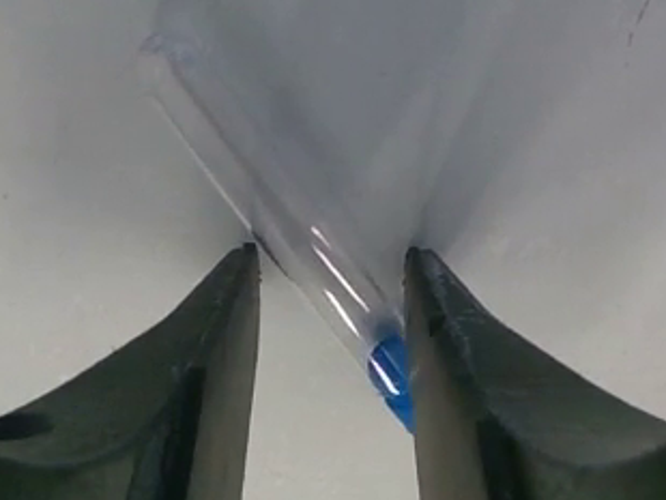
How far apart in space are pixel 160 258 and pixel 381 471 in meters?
0.068

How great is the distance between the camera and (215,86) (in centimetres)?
13.3

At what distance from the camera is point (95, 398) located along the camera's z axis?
0.086 m

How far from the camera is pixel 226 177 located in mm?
142

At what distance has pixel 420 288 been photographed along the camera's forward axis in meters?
0.127

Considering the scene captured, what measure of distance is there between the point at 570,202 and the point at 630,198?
0.034 feet

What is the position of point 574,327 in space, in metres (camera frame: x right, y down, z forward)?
(0.045, 0.014, 0.160)

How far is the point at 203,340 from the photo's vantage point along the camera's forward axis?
4.02 inches

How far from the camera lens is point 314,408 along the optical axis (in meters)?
0.172

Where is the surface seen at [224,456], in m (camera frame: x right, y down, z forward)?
(-0.013, 0.025, 0.104)

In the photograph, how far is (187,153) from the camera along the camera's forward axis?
14.0 centimetres

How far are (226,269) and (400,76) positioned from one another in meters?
0.041

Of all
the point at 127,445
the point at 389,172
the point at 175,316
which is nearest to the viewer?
the point at 127,445

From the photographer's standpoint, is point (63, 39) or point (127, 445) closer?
point (127, 445)

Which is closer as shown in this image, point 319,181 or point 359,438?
point 319,181

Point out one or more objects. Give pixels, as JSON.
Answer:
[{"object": "clear blue-capped tube", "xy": [269, 168]}]

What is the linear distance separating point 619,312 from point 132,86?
0.317ft

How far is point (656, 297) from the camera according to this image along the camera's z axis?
15.5cm
